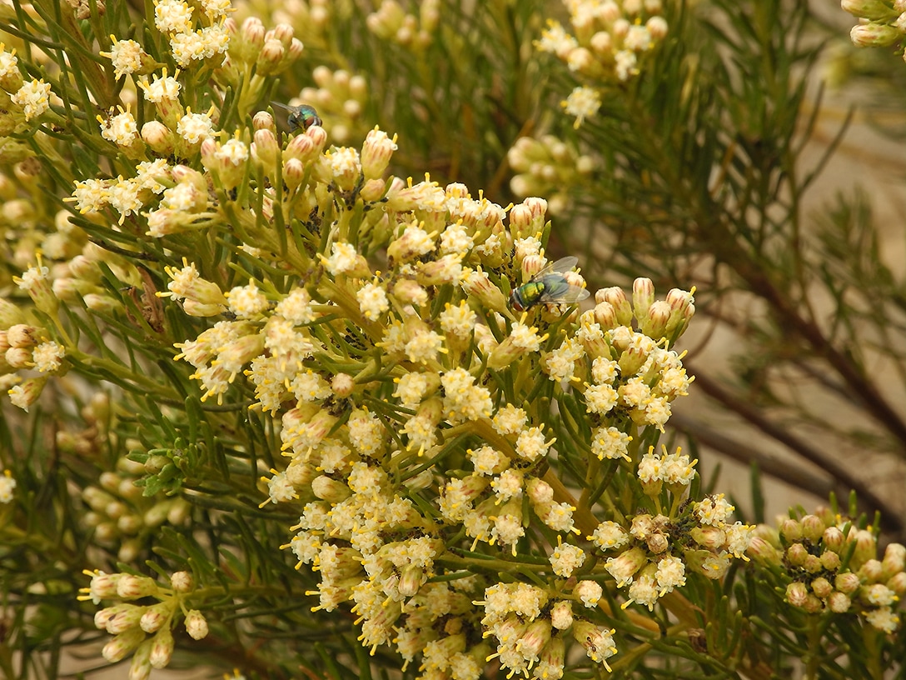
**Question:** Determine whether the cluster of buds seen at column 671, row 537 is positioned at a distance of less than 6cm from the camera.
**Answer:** Nope

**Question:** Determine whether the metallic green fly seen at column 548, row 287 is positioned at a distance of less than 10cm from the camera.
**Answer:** Nope

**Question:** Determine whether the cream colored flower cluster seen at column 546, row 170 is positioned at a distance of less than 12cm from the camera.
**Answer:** Nope

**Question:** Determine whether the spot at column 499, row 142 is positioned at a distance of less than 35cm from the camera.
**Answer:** Yep

